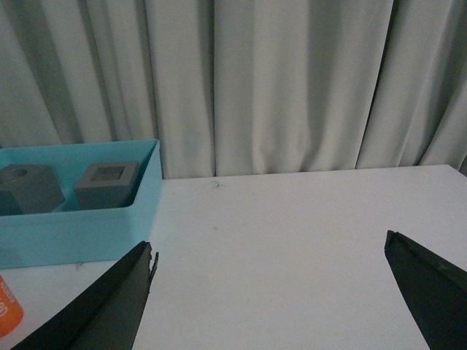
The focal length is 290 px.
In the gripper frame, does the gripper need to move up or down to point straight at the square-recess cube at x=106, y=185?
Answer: Down
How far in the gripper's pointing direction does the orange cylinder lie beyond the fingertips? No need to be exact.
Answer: Approximately 14cm
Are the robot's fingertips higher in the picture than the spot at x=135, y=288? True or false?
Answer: True
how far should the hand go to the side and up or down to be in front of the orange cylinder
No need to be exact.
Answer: Left by 28cm, down by 25cm
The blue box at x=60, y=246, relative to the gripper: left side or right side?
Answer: Left
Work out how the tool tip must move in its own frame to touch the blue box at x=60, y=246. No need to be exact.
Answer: Left by 26cm, down by 23cm, forward by 24cm
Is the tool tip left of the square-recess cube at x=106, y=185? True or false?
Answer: False
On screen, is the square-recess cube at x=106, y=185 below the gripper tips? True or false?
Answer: False
